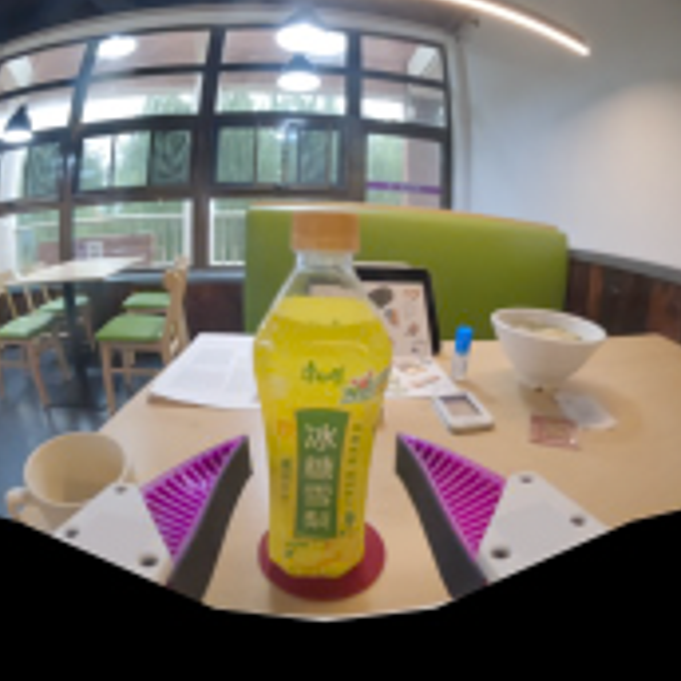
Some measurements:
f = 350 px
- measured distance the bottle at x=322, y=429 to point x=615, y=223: 5.3 ft
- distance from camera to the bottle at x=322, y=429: 0.5 ft
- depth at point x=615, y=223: 3.5 ft
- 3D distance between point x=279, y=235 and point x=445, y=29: 9.7 ft
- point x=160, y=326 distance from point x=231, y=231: 4.9 ft
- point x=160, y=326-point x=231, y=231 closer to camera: point x=160, y=326
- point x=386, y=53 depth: 8.0 ft
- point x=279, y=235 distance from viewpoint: 3.8 ft
